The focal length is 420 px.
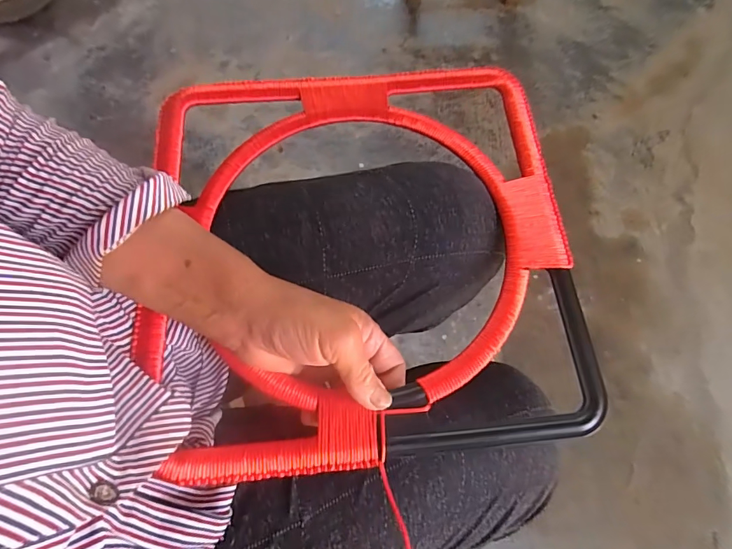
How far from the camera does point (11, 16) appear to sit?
1.006m

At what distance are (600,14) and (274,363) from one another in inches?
48.03

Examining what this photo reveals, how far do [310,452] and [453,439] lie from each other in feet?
0.319

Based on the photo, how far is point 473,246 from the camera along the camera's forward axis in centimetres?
33.5

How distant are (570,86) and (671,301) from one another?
20.50 inches

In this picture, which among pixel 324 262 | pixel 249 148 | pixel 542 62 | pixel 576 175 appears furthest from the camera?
pixel 542 62

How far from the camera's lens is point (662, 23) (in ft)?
3.354

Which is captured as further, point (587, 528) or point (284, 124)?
point (587, 528)

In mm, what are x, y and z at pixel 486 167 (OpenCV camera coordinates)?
(105, -93, 361)

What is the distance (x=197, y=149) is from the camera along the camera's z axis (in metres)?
0.857

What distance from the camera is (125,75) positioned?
3.117 ft

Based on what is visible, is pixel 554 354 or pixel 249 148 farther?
pixel 554 354

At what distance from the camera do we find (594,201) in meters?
0.836

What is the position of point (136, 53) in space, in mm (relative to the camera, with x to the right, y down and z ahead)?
(-544, -524, 985)

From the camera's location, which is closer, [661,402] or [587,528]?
[587,528]

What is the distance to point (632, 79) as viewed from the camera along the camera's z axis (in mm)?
947

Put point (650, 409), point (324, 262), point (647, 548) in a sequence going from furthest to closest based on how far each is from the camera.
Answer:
point (650, 409), point (647, 548), point (324, 262)

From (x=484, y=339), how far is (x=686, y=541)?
598 mm

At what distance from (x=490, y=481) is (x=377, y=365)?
125 mm

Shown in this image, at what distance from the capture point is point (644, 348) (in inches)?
27.94

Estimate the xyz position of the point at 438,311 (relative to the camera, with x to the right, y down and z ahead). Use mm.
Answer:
(64, 33, 366)

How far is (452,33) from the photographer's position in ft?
3.331

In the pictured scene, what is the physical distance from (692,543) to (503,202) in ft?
2.095
